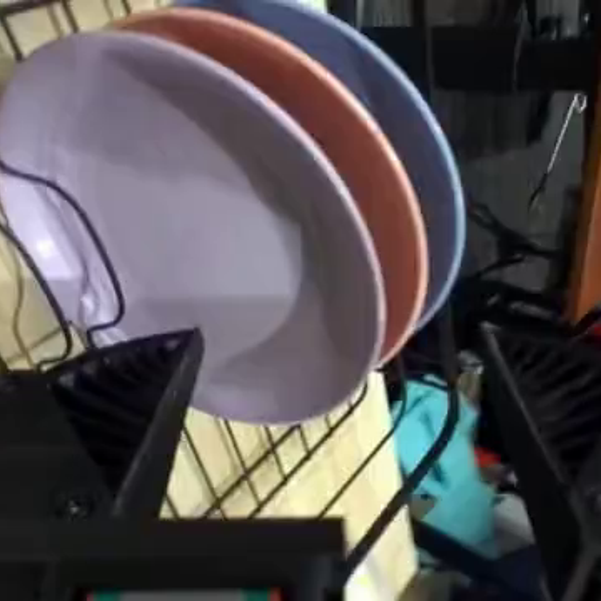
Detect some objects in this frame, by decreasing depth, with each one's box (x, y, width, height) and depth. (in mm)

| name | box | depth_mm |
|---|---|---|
| blue plate | [179, 0, 287, 326] | 223 |
| orange plate | [114, 8, 315, 354] | 211 |

